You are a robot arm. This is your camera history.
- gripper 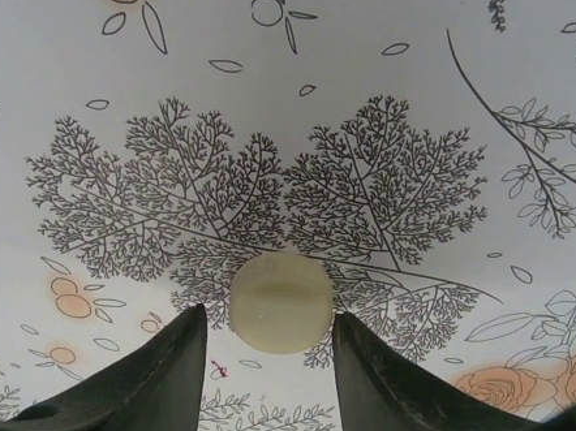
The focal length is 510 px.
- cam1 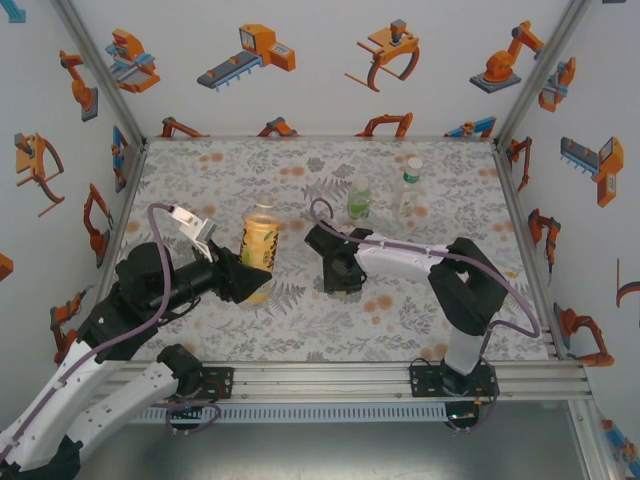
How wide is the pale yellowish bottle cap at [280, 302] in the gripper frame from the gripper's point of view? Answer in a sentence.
The pale yellowish bottle cap at [280, 302] in the gripper frame is approximately 1.1 inches in width.
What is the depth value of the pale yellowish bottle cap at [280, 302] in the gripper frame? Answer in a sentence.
In camera coordinates, the pale yellowish bottle cap at [280, 302] in the gripper frame has a depth of 5.4 inches.
